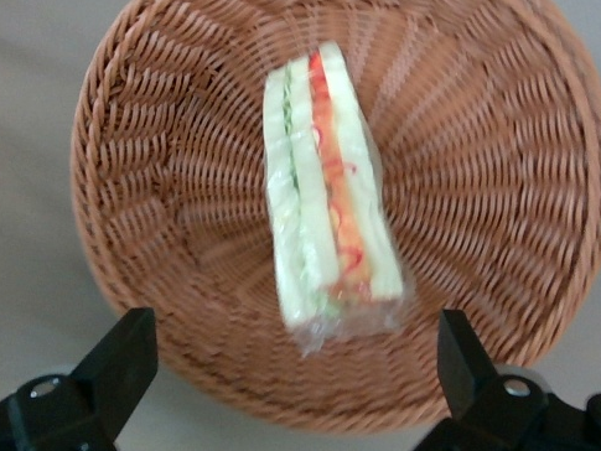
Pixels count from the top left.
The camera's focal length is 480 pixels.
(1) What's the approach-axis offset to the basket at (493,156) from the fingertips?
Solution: 13.2 cm
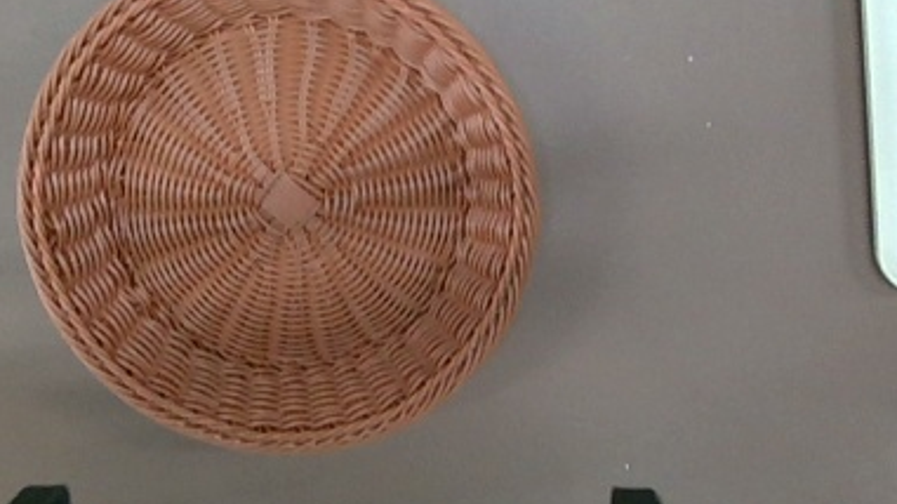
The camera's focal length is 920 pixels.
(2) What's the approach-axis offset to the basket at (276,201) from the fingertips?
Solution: 40.1 cm
